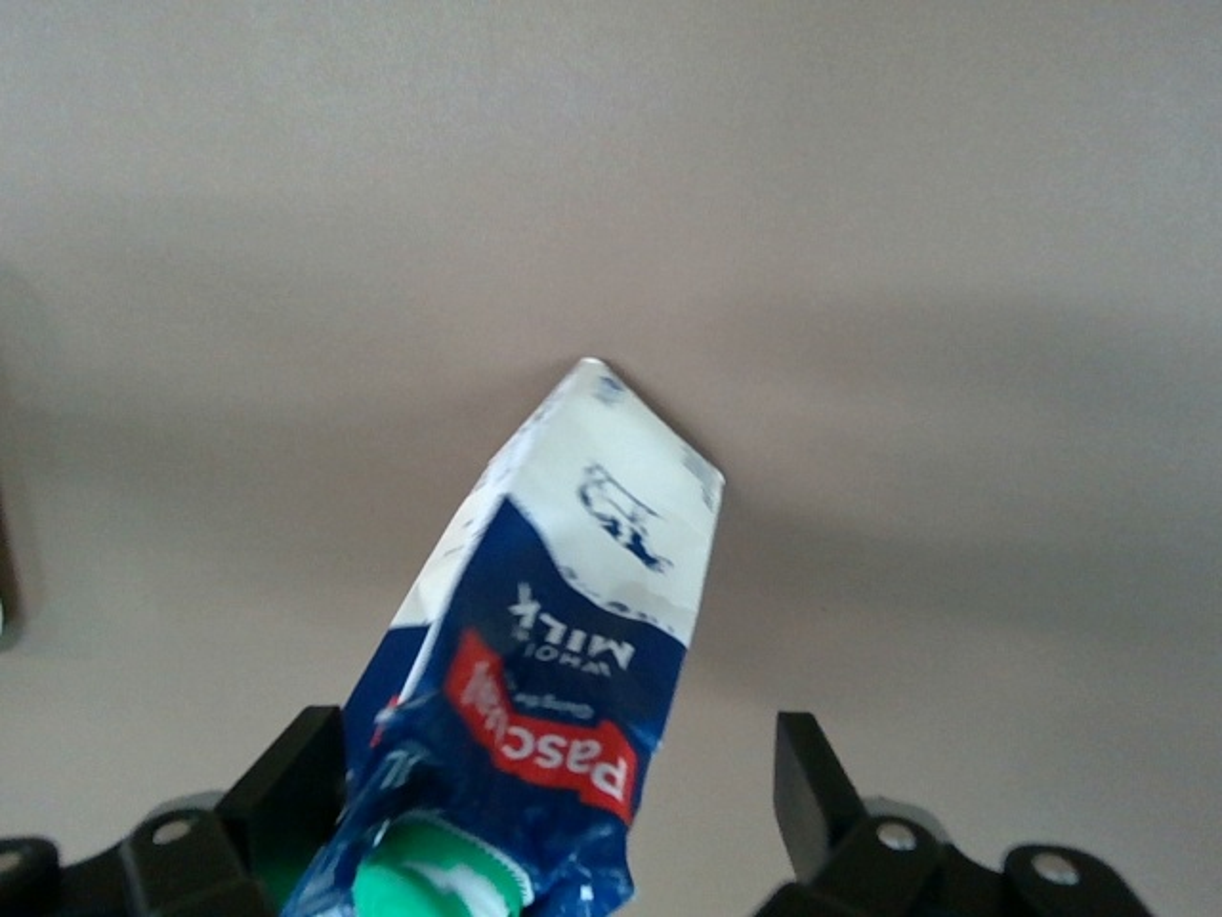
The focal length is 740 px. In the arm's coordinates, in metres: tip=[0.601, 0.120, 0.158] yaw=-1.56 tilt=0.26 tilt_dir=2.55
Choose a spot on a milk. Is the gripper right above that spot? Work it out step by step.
Milk: pixel (554, 650)
Going straight down, the gripper lands at: (567, 730)
Offset right in the image: about -0.003 m
Offset up in the image: about 0.018 m
Image right, in the arm's axes = (cos(yaw), sin(yaw)) = (cos(-1.56), sin(-1.56)) = (0.011, -1.000)
Image up, in the arm's axes = (-sin(yaw), cos(yaw)) = (1.000, 0.011)
Move = offset right * image right + offset up * image up = -0.003 * (0.011, -1.000) + 0.018 * (1.000, 0.011) = (0.018, 0.003) m
Goal = tip + move = (0.601, 0.120) + (0.018, 0.003) = (0.619, 0.123) m
Distance to move = sqrt(0.018^2 + 0.003^2) = 0.018 m
Lined up (within 0.02 m)? 0.018 < 0.02, so yes
